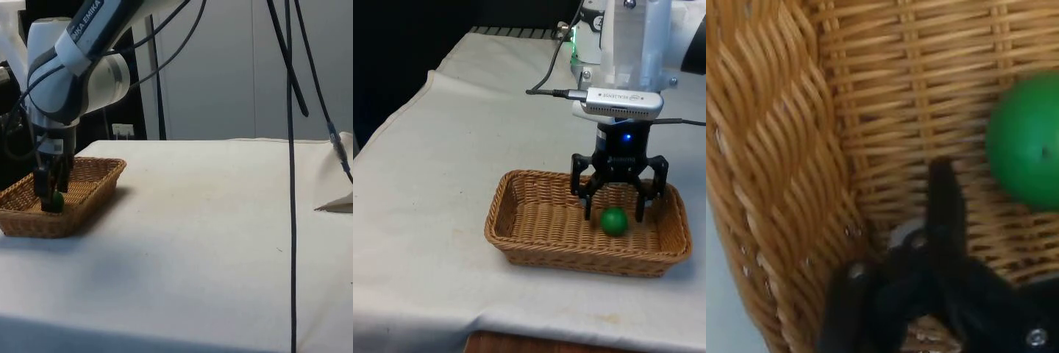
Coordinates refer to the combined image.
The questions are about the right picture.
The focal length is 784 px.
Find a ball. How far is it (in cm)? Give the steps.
Location: (1055, 140)
Endpoints: (1055, 71), (1055, 211)
Size in pixels = 211 - 71 = 140 px
Physical size: about 4.6 cm
Distance = focal length * physical size / size in pixels = 784 * 4.6 / 140 = 25.8 cm
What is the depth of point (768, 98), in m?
0.240
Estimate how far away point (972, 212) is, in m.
0.288
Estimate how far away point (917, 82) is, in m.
0.266
